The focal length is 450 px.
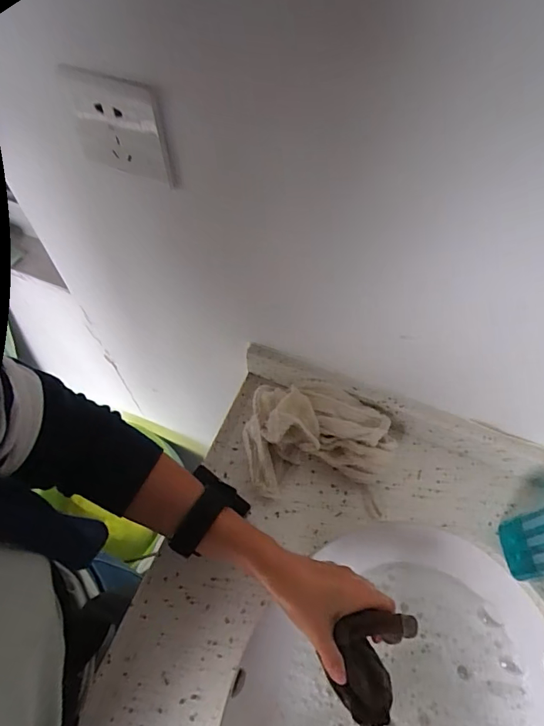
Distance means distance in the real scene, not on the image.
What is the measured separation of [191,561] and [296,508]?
120 millimetres

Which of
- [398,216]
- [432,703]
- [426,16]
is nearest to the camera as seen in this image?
[426,16]

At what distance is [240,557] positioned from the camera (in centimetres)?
38.5

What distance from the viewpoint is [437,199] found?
0.32 meters

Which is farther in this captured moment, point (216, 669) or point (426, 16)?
point (216, 669)

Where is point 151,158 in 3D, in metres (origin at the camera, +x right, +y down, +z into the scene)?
(-0.097, -0.165, 0.363)

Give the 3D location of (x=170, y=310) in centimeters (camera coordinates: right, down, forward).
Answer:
(-12.8, -6.5, 56.5)

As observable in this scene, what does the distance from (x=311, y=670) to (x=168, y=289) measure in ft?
1.49

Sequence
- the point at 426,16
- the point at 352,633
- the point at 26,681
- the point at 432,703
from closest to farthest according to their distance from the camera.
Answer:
the point at 426,16
the point at 26,681
the point at 352,633
the point at 432,703

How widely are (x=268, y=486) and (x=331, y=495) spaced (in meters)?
0.07

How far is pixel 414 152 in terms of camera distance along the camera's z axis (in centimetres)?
27.9

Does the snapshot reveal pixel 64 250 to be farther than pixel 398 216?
Yes

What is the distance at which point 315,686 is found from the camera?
1.597 feet

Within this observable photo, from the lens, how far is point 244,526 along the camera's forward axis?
1.299 feet

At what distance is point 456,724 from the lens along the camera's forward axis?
0.47m

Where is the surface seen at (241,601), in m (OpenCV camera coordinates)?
(-0.030, 0.233, 0.441)

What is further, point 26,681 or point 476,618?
point 476,618

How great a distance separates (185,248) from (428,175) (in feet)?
0.83

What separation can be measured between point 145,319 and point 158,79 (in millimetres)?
355

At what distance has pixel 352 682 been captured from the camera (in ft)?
1.34

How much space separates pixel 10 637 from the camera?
25.2 cm

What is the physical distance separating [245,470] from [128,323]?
11.08 inches

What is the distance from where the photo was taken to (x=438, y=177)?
0.30 m
